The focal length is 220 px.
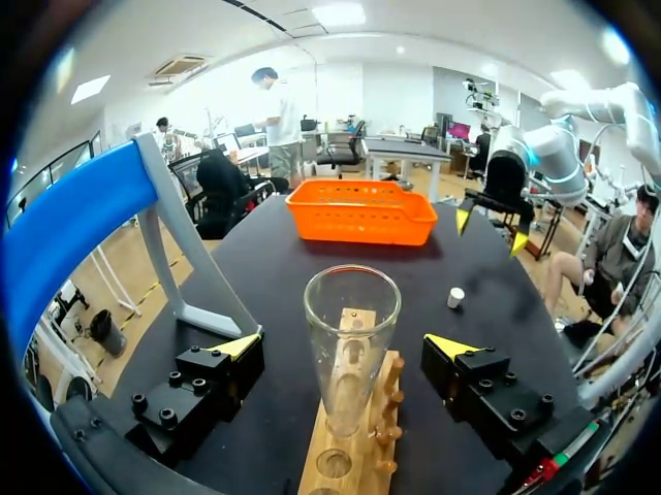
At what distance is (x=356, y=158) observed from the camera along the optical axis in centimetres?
232.6

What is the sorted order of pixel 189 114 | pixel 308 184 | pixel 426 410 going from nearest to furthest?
pixel 426 410
pixel 308 184
pixel 189 114

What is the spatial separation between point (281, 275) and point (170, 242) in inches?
98.84

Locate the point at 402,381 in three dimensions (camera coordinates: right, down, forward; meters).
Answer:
(0.071, 0.142, 0.218)

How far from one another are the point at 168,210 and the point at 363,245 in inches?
13.71

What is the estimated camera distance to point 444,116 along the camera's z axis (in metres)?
3.824

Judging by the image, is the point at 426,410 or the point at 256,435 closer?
the point at 256,435

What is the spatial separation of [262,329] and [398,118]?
5178mm

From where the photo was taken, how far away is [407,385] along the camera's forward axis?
213mm

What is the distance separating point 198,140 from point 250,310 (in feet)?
8.574

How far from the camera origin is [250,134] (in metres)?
4.527

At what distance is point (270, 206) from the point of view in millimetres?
619

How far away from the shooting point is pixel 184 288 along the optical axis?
13.56 inches

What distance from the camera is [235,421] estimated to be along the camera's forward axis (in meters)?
0.172

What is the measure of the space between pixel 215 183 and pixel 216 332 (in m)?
1.014

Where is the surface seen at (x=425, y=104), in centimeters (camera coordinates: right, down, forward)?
(190.2, -348.3, 380.7)

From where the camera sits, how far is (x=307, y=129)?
2.589m

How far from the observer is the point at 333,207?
0.388m

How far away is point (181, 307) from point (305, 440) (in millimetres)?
262

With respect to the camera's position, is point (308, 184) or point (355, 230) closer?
point (355, 230)

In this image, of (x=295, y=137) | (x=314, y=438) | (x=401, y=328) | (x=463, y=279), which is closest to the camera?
(x=314, y=438)

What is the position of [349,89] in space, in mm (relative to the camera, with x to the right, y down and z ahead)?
(190, -3720, 3770)
